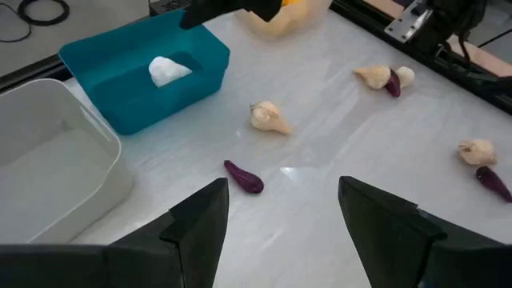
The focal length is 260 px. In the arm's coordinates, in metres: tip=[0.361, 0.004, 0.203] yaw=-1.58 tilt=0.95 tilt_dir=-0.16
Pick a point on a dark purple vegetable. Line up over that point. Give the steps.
Dark purple vegetable: at (248, 180)
Going straight down, the gripper lands at: (229, 267)
Error right in the picture: about 0.015 m
Error up in the picture: about 0.096 m
Picture right, in the arm's axes = (cos(yaw), sin(yaw)) = (cos(-1.58), sin(-1.58)) = (-0.009, -1.000)
Picture up, in the arm's axes = (-sin(yaw), cos(yaw)) = (1.000, -0.009)
Move = error right * picture right + error up * picture up = 0.015 * (-0.009, -1.000) + 0.096 * (1.000, -0.009) = (0.096, -0.016) m
Goal = tip + move = (0.361, 0.004) + (0.096, -0.016) = (0.457, -0.012) m
Length of the move = sqrt(0.096^2 + (-0.016)^2) = 0.097 m
Lined up already (within 0.02 m)? 0.097 >= 0.02, so no
